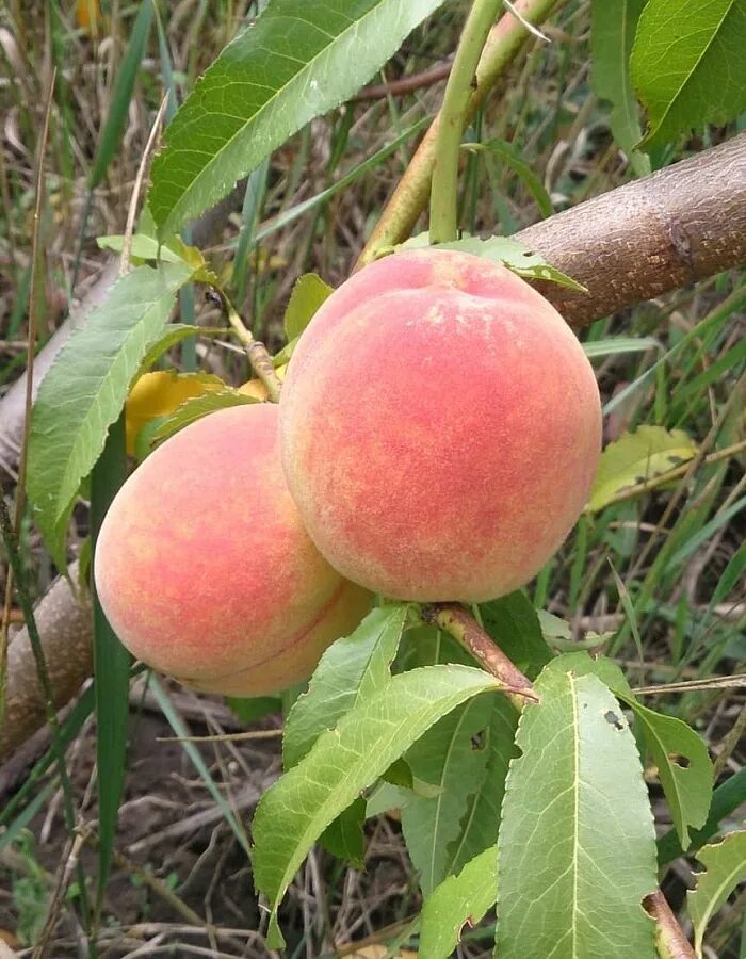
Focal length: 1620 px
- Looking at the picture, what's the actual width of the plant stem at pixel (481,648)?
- Looks like 0.005 m.
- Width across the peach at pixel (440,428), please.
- 0.066 m wide.
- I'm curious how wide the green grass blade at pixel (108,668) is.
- The green grass blade at pixel (108,668): about 0.008 m.
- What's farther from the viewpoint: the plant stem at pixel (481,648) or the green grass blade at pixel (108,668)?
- the green grass blade
